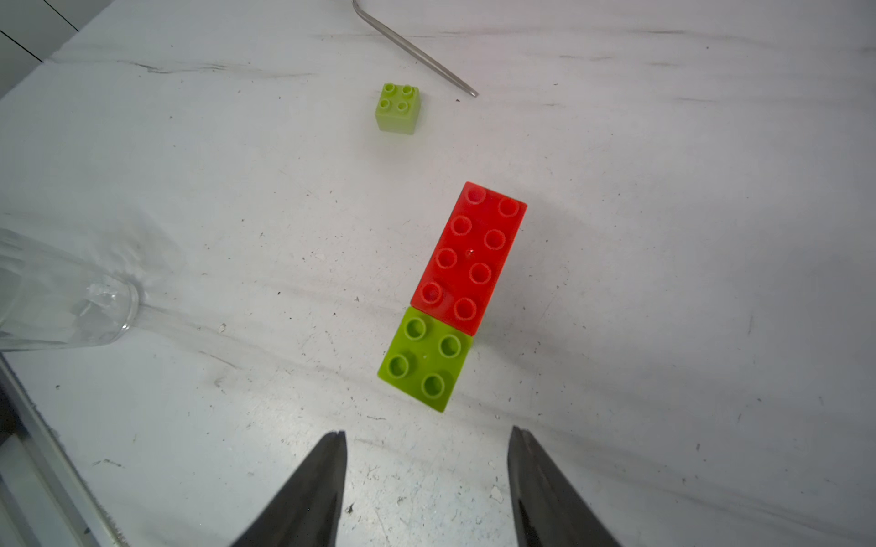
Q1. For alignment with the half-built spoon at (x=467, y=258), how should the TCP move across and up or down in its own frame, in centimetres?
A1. Right: 1.7 cm, up: 3.2 cm

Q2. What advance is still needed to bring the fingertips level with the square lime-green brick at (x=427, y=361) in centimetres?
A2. Approximately 3.6 cm

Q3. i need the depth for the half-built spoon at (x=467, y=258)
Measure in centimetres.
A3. Approximately 13.9 cm

